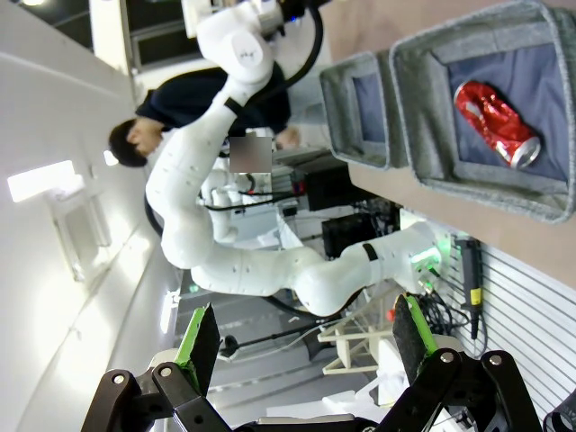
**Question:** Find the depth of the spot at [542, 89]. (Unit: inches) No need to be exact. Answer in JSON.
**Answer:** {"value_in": 11}

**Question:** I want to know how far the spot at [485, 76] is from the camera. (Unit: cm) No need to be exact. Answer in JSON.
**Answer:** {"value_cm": 36}

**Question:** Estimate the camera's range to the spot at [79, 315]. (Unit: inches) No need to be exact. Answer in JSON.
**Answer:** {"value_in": 85}

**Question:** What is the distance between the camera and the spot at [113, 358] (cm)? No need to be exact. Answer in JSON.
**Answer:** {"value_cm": 246}

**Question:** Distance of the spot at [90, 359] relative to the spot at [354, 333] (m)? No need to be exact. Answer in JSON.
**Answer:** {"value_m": 2.00}

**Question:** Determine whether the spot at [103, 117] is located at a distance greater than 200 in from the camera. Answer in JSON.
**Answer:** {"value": false}

